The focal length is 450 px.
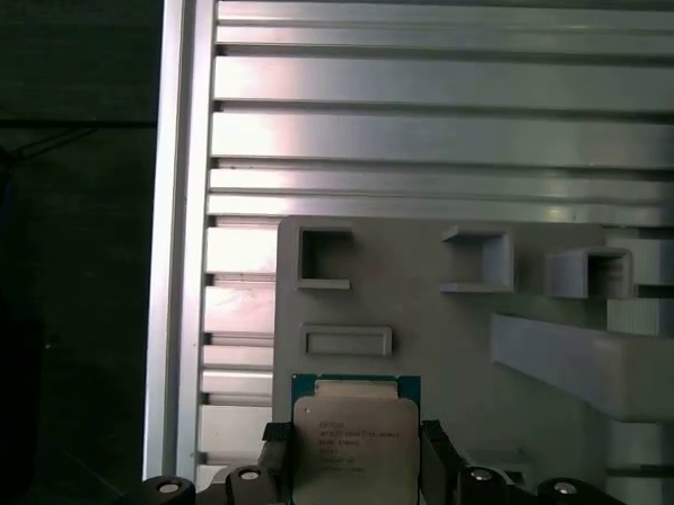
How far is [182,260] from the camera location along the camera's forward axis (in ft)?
1.00

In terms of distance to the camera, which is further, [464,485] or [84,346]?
[84,346]

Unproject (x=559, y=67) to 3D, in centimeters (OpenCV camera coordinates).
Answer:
(15.3, -12.8, 31.2)

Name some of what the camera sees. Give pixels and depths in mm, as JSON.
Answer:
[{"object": "cpu", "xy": [353, 453], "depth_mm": 148}, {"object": "grey tray", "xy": [421, 316], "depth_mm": 293}]

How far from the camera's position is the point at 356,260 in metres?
0.30

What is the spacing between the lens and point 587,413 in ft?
0.95

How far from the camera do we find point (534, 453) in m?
0.29

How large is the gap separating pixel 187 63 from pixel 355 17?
0.12 m

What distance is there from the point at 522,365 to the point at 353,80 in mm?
213

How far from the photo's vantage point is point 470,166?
30.8 centimetres

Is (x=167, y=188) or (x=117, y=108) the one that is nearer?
(x=167, y=188)

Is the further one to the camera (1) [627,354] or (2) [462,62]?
(2) [462,62]

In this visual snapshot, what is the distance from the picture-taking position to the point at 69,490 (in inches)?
42.70

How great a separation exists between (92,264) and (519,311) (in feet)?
3.71

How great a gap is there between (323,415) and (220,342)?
16.9 cm

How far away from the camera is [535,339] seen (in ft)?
0.76

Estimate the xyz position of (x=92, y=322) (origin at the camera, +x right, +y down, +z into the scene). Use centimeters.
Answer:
(-62.7, 18.0, 112.3)

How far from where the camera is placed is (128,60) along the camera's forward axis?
119.1cm
